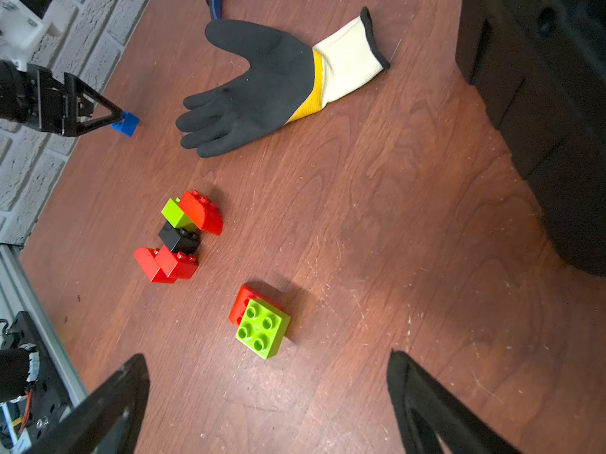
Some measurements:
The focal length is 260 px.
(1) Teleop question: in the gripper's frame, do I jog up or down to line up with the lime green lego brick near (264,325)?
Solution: Down
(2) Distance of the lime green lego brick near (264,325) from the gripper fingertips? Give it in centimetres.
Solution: Approx. 10.5 cm
